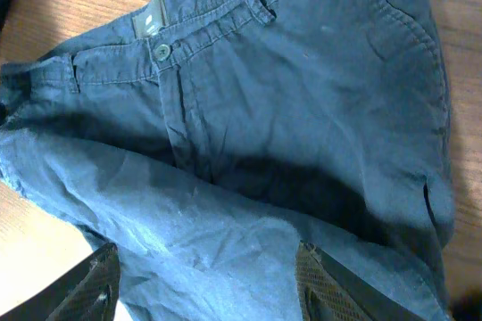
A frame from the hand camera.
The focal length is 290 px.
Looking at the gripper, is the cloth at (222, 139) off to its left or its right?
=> right
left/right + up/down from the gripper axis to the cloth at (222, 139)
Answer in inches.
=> right 0.6; down 0.9
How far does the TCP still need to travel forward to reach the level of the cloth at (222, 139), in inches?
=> 7.0
